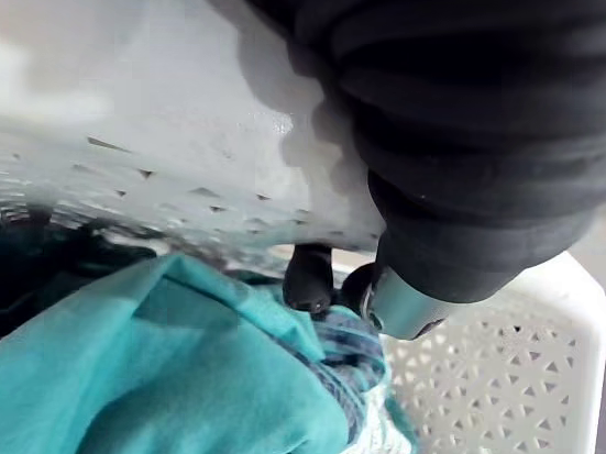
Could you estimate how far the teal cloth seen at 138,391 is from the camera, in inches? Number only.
3.6
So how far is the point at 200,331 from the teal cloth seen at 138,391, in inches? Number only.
0.9
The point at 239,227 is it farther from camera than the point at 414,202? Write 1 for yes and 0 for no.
1
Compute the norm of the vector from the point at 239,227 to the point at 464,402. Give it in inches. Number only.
6.7
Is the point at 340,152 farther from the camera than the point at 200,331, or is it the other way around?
point at 200,331
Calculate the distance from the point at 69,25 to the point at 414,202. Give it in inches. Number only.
2.5
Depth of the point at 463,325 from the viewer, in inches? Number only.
7.8
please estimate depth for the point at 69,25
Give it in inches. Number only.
2.0
